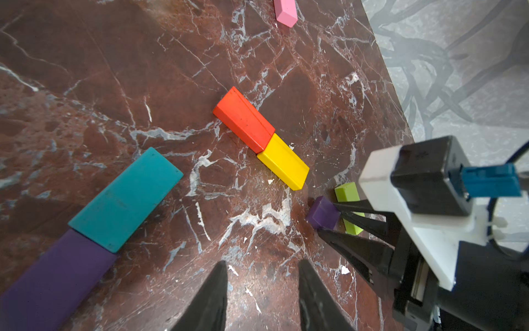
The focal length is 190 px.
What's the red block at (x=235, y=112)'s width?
Approximately 3.2 centimeters
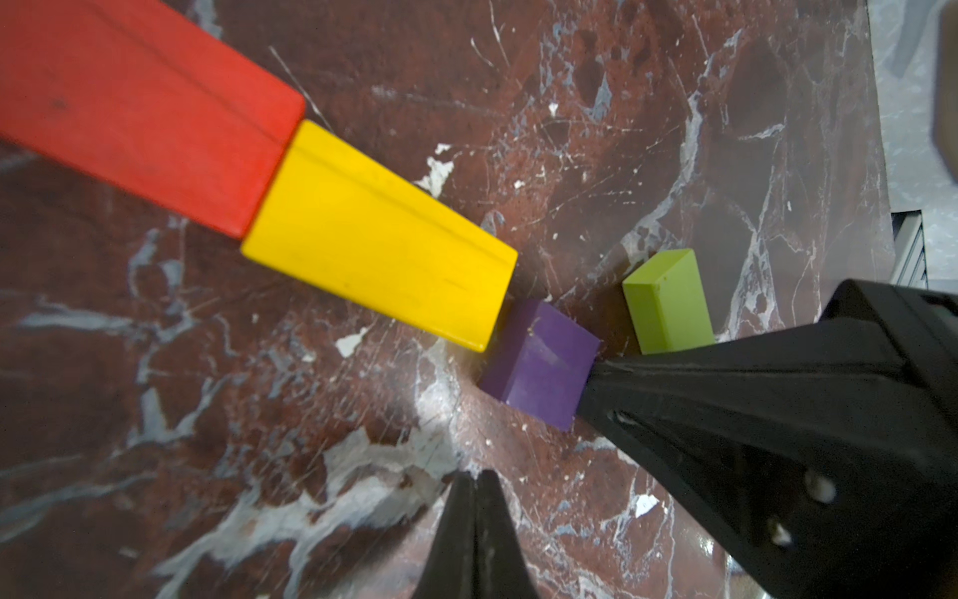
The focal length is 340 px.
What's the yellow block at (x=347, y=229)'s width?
Approximately 2.9 centimeters
